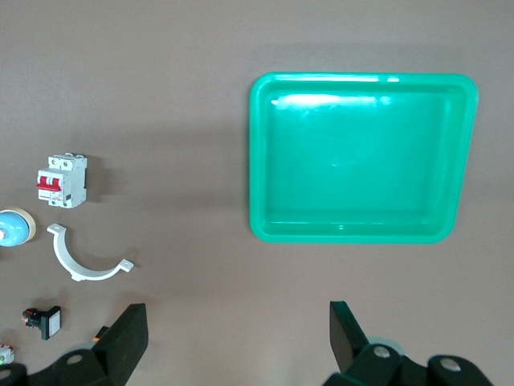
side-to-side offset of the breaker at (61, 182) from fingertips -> left by 27.4cm
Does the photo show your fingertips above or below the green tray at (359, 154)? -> below
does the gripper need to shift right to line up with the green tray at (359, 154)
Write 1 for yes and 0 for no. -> 1
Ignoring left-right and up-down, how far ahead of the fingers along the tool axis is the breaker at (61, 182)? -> 29.4cm
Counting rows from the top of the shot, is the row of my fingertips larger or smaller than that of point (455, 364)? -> smaller
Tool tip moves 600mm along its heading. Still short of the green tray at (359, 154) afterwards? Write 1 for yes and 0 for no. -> 0
